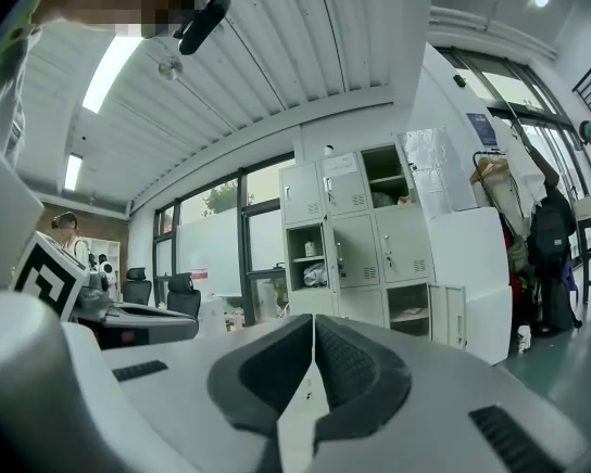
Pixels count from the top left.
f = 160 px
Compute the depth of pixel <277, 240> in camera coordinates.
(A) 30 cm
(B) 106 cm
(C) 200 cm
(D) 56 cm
(C)
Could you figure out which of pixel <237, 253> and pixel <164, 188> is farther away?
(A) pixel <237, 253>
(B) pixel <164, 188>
(B)
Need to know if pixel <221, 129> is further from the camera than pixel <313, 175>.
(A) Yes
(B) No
(A)
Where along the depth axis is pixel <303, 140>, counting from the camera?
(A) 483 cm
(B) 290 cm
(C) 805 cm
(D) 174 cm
(D)
